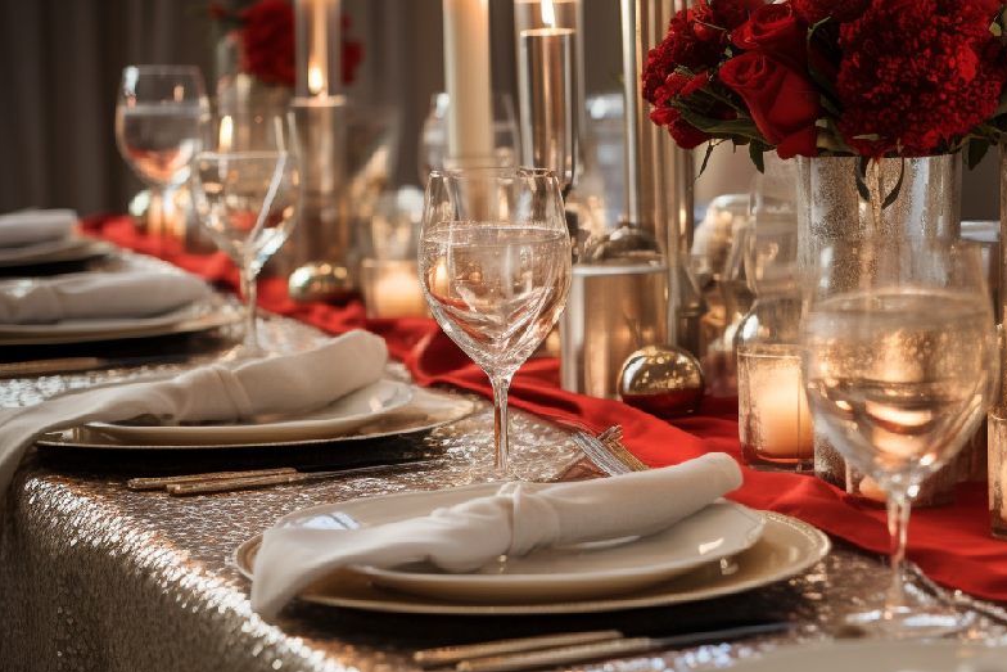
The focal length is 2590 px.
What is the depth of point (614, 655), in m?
1.22
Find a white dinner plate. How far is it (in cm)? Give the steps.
Pixel: (690, 586)
Opposite edges: (251, 577), (829, 549)
Apparent size = sqrt((829 - 251)^2 + (577 - 549)^2) = 579 px
True size: about 29.5 cm
Distance = focal length * true size / apparent size = 2590 * 29.5 / 579 = 132.0 cm
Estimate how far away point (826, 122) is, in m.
1.51
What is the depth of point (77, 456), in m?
1.69
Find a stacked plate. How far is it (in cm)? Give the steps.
Pixel: (567, 572)
Opposite edges: (238, 568), (825, 554)
Apparent size = sqrt((825 - 238)^2 + (568 - 554)^2) = 587 px
True size: about 29.9 cm
Distance = focal length * true size / apparent size = 2590 * 29.9 / 587 = 131.9 cm
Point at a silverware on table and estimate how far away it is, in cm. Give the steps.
Pixel: (608, 649)
Opposite edges: (454, 671), (793, 625)
Apparent size = sqrt((793 - 454)^2 + (671 - 625)^2) = 342 px
True size: about 16.0 cm
Distance = focal length * true size / apparent size = 2590 * 16.0 / 342 = 121.2 cm
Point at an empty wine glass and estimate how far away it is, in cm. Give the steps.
Pixel: (901, 388)
Opposite edges: (898, 635), (907, 247)
Apparent size = sqrt((907 - 898)^2 + (635 - 247)^2) = 388 px
True size: about 18.5 cm
Distance = focal length * true size / apparent size = 2590 * 18.5 / 388 = 123.5 cm
